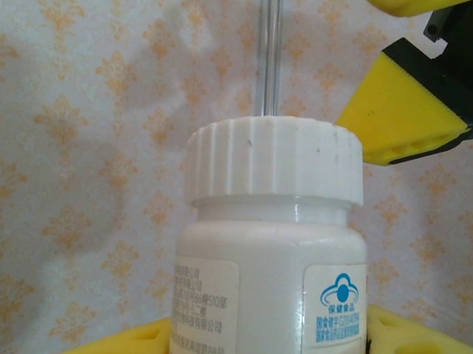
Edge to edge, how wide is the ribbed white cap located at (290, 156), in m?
0.014 m.
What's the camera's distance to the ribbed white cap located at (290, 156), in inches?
2.4 in.
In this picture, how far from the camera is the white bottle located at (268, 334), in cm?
5.8 cm.
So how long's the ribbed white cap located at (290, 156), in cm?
3.7 cm.
